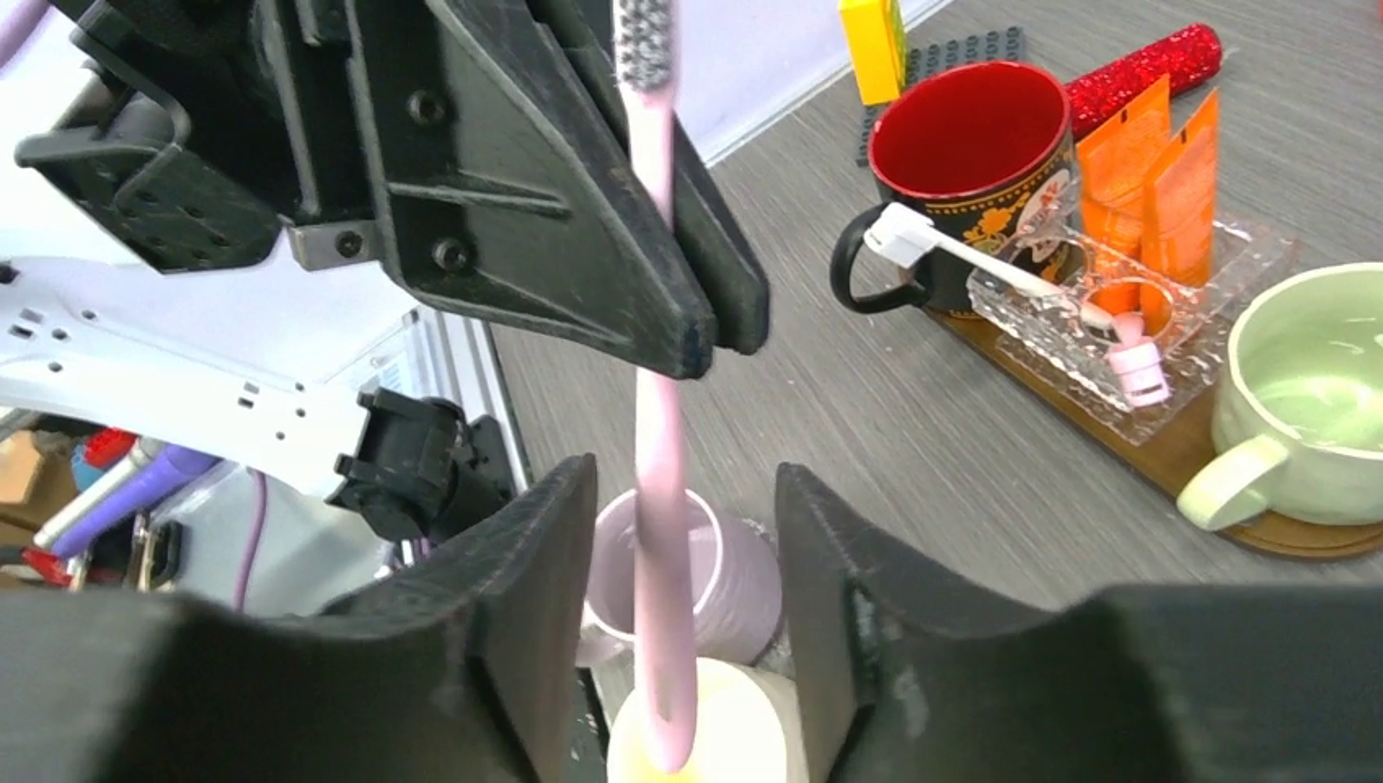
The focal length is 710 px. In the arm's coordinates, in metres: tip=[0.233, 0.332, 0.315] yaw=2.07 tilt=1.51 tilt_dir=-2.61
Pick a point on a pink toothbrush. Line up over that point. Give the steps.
Pink toothbrush: at (664, 449)
Where the gripper would land: (680, 473)
Offset right in the picture ≈ 0.004 m
Offset up in the picture ≈ -0.003 m
Picture right, in the arm's axes = (cos(yaw), sin(yaw)) = (cos(2.07), sin(2.07)) = (-0.479, 0.878)
Picture up, in the arm's axes = (-sin(yaw), cos(yaw)) = (-0.878, -0.479)
Move = offset right * picture right + offset up * picture up = 0.004 * (-0.479, 0.878) + (-0.003) * (-0.878, -0.479) = (0.001, 0.005) m
Goal = tip + move = (0.233, 0.332) + (0.001, 0.005) = (0.234, 0.337) m
Distance to move = sqrt(0.001^2 + 0.005^2) = 0.005 m
Lined up to begin with (within 0.02 m)? 0.005 < 0.02, so yes
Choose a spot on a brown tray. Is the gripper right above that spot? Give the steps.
Brown tray: at (1173, 455)
Where the gripper would land: (680, 473)
Offset right in the picture ≈ 0.153 m
Offset up in the picture ≈ 0.112 m
Picture right, in the arm's axes = (cos(yaw), sin(yaw)) = (cos(2.07), sin(2.07)) = (-0.479, 0.878)
Picture up, in the arm's axes = (-sin(yaw), cos(yaw)) = (-0.878, -0.479)
Move = offset right * picture right + offset up * picture up = 0.153 * (-0.479, 0.878) + 0.112 * (-0.878, -0.479) = (-0.172, 0.081) m
Goal = tip + move = (0.233, 0.332) + (-0.172, 0.081) = (0.061, 0.413) m
Distance to move = sqrt((-0.172)^2 + 0.081^2) = 0.190 m
Lined up (within 0.02 m)? 0.190 >= 0.02, so no
